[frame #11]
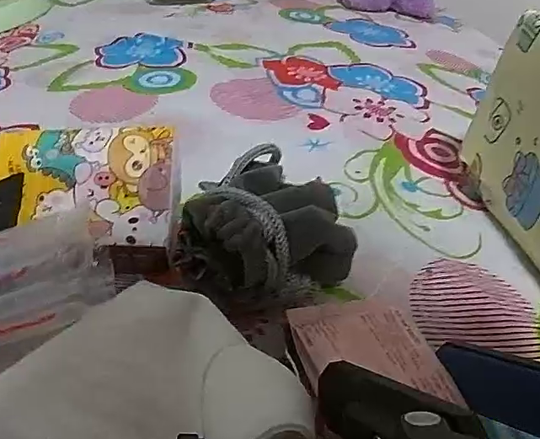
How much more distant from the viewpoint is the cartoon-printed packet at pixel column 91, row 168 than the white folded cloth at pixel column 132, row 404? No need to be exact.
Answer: 60 mm
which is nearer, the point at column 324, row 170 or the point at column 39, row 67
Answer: the point at column 324, row 170
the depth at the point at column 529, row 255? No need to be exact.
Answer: 218 mm
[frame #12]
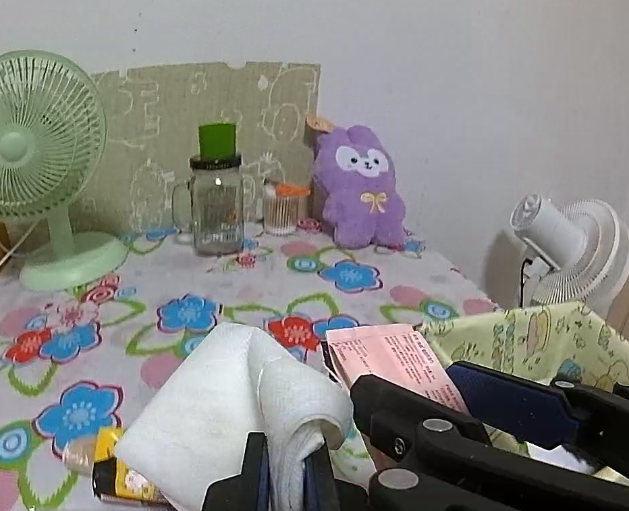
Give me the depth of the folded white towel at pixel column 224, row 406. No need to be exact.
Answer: 120 mm
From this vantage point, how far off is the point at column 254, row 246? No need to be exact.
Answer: 629 mm
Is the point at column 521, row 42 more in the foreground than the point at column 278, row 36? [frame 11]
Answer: yep
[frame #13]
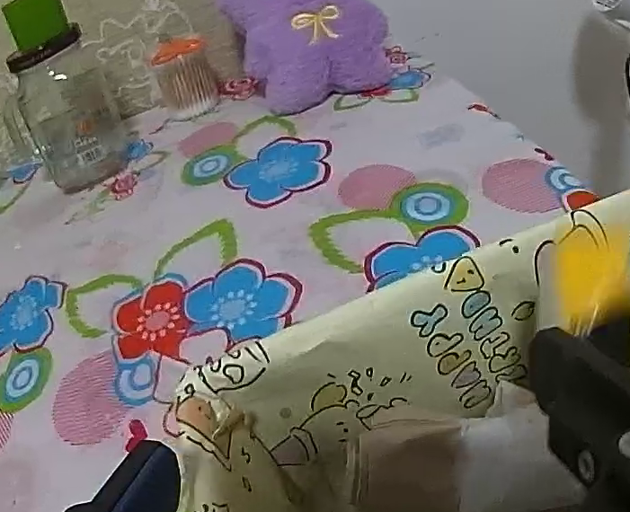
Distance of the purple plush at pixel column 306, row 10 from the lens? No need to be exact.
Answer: 459 mm
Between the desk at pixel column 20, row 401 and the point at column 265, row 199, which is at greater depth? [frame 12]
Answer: the point at column 265, row 199
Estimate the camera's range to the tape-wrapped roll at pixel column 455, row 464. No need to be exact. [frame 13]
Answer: 133 mm
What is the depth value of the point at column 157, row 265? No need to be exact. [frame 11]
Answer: 182 mm
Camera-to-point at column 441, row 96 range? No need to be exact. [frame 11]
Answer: 364 mm
